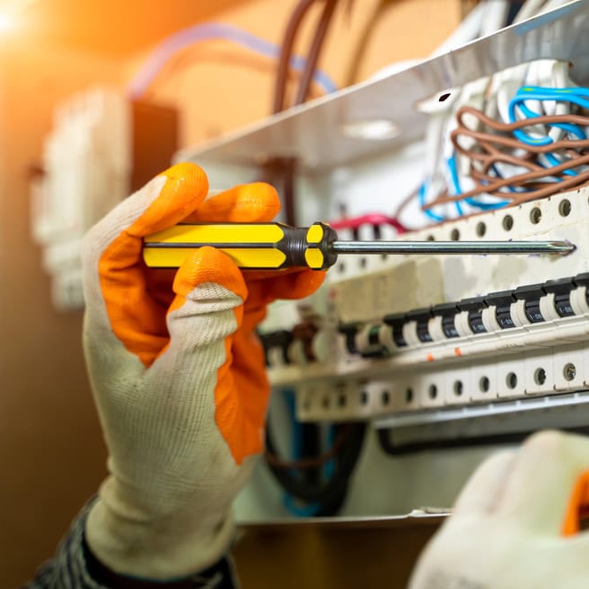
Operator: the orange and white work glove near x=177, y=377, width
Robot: Approx. 9.1 cm
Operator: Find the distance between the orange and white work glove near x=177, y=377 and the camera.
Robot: Approx. 72.5 cm
